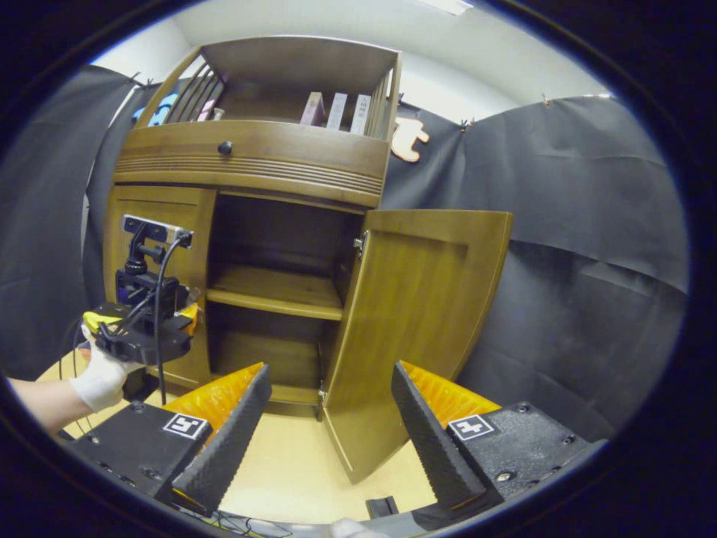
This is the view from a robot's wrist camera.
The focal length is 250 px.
Guess how far the spot at (x=517, y=376) is from the lens. Measure in millimeters. Number only.
Answer: 571
Give me the range from the camera to the shoe cabinet at (x=255, y=161). Measure in millimeters. Number only.
Answer: 346
Tell me: the spot at (x=367, y=347) or the spot at (x=504, y=287), which is nearer the camera?
Answer: spot at (x=367, y=347)
